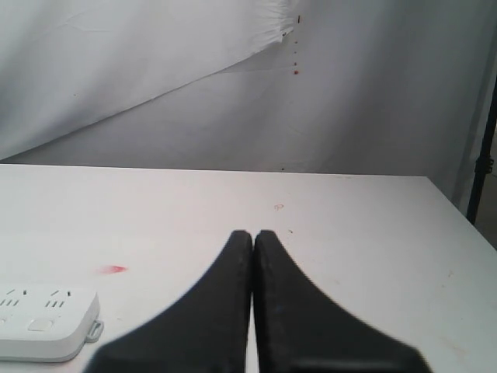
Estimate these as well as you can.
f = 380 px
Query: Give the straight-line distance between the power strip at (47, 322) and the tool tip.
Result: approx. 0.295 metres
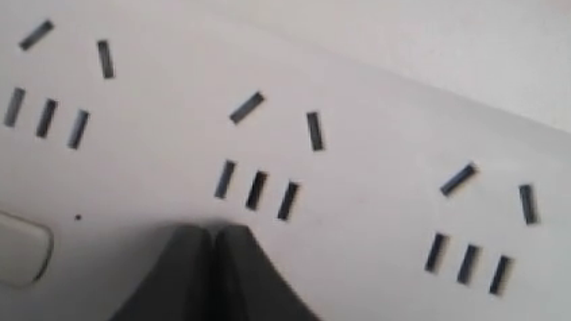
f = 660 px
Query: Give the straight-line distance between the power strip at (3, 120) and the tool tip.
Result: approx. 0.053 metres
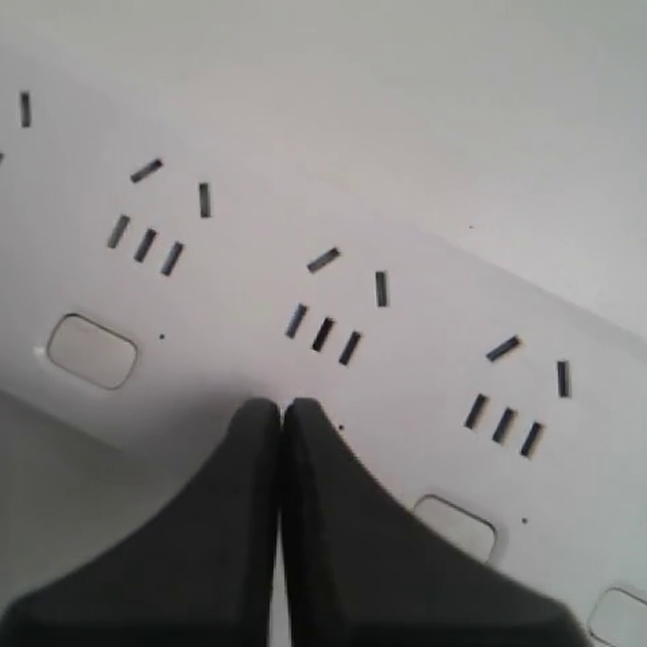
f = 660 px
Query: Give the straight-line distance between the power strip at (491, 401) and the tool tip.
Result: approx. 0.051 metres
